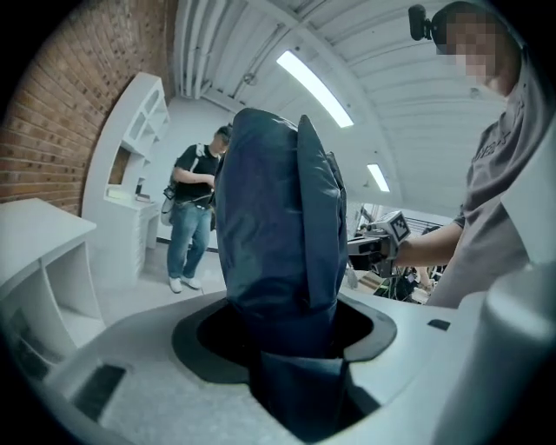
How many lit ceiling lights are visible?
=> Two
which is deeper the spot at pixel <167, 146> or the umbrella at <278, 234>
=> the spot at pixel <167, 146>
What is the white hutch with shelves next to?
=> The white hutch is next to the brick wall.
How far back from the lens is the spot at pixel <225, 111>? Give it in metres.
=> 2.01 m
I want to know how far the spot at pixel <248, 104> is from the camera. Give it in metres.
=> 2.02 m
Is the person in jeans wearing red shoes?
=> No, the shoes are white.
